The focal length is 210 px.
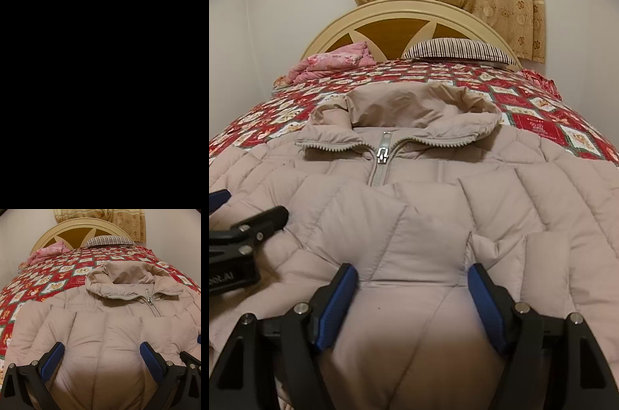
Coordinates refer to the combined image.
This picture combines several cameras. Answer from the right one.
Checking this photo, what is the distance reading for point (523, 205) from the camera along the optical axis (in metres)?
0.12

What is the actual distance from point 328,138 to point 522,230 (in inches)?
7.66

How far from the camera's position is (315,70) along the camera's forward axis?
0.94m

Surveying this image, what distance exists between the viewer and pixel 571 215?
11.1 centimetres

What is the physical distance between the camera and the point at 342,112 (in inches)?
9.48

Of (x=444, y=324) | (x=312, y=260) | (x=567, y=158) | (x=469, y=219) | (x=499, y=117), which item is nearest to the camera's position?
(x=444, y=324)

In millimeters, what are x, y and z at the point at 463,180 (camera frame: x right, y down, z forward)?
(36, -18, 144)

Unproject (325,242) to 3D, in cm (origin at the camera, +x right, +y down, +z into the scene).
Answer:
(-5.3, 2.2, 11.3)

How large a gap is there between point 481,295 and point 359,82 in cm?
72.2

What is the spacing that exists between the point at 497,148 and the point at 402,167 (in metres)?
0.10

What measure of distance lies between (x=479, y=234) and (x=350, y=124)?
216mm

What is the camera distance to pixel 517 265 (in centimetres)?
9.8

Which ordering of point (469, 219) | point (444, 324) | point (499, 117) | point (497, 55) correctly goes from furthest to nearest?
1. point (497, 55)
2. point (499, 117)
3. point (469, 219)
4. point (444, 324)

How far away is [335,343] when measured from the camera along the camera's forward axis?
0.219 ft

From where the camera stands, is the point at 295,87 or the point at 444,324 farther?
the point at 295,87

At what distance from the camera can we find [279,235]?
115 mm

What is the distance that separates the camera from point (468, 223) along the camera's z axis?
4.88 inches

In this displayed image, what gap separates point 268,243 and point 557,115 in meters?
0.55

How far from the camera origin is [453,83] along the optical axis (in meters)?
0.50

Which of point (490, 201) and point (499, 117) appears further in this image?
point (499, 117)

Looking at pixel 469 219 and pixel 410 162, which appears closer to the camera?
pixel 469 219

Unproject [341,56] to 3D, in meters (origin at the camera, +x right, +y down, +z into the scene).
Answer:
(-0.418, -0.891, 0.916)

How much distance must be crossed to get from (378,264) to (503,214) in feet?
0.27
